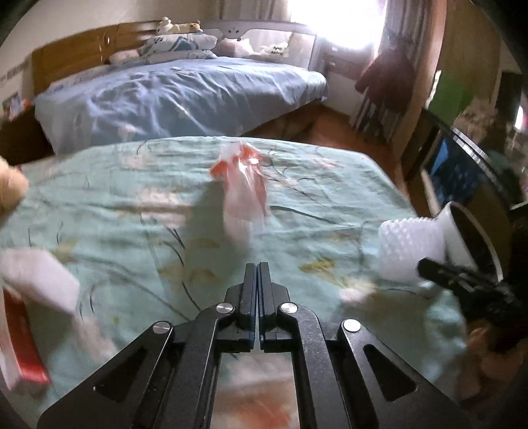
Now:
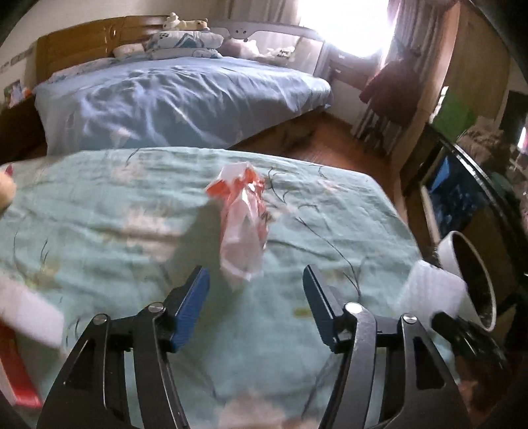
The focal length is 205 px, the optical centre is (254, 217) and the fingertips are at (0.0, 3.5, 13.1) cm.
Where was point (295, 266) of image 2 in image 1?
[297, 228]
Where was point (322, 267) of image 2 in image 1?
[323, 229]
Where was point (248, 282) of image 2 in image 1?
[254, 242]
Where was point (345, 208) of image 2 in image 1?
[342, 181]
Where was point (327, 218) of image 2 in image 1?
[326, 189]
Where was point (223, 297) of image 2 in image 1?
[232, 254]
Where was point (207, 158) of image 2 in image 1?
[211, 144]
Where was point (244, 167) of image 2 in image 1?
[239, 144]
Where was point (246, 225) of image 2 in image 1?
[245, 192]
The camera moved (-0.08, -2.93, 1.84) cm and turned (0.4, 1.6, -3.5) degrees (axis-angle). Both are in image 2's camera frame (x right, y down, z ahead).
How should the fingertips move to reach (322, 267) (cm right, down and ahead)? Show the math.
In image 1: (323, 229)
Lens distortion: too large to triangulate
Depth ≈ 17.7 cm
Right of the camera ≈ 6.3 cm
Down from the camera ≈ 4.7 cm
From the fingertips = (right, down, depth) − fingertips = (6.3, 4.7, 17.7) − (0.0, 3.5, 13.1) = (6.3, 1.2, 4.6) cm
Between the fingers? no
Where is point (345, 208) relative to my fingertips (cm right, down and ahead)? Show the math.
In image 1: (342, 181)
Lens distortion: too large to triangulate
Depth ≈ 24.1 cm
Right of the camera ≈ 11.5 cm
Down from the camera ≈ -1.1 cm
From the fingertips = (right, down, depth) − fingertips = (11.5, -1.1, 24.1) − (0.0, 3.5, 13.1) = (11.5, -4.6, 11.0) cm
Between the fingers? no
